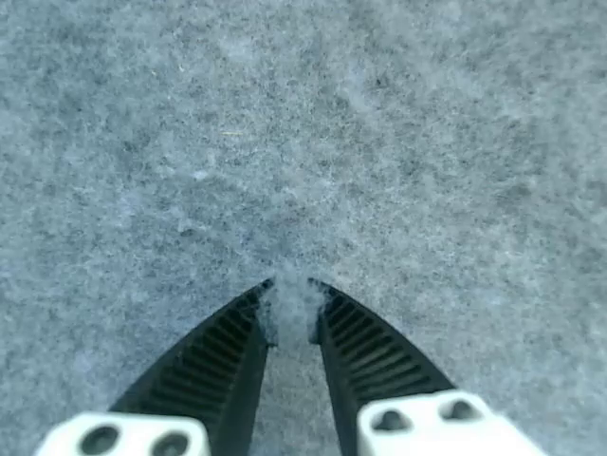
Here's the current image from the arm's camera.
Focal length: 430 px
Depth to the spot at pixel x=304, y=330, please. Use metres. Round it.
0.13 m
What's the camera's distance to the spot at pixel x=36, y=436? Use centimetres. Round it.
14 cm
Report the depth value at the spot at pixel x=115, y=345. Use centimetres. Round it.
14 cm
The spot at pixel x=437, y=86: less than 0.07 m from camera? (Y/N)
N
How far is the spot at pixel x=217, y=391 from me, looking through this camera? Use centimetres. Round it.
9 cm
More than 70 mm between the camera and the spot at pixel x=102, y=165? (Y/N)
Y
